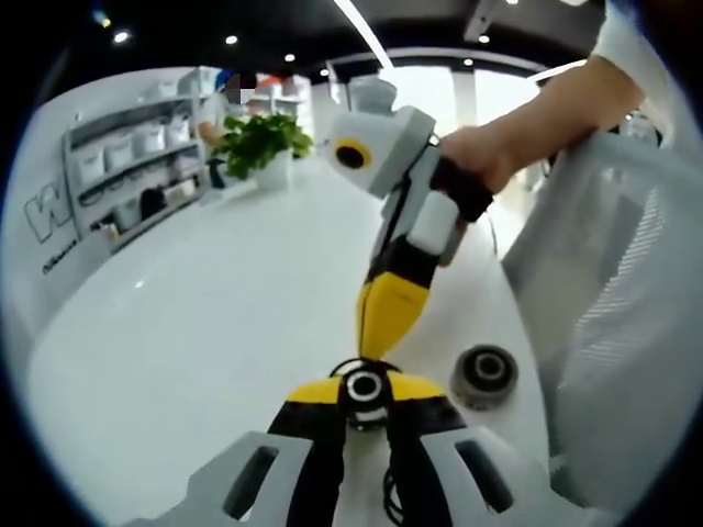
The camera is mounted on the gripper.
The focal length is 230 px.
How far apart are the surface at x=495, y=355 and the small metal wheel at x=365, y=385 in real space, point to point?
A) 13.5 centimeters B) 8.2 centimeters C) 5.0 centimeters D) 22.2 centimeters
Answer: B) 8.2 centimeters
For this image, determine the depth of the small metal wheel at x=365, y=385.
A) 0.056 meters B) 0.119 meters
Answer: B) 0.119 meters
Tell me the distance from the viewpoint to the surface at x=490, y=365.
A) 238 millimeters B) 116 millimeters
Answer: B) 116 millimeters
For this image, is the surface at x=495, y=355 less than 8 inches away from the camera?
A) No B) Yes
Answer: B) Yes
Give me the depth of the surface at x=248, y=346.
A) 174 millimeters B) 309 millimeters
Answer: A) 174 millimeters
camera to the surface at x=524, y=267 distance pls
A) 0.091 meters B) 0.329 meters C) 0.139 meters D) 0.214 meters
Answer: D) 0.214 meters
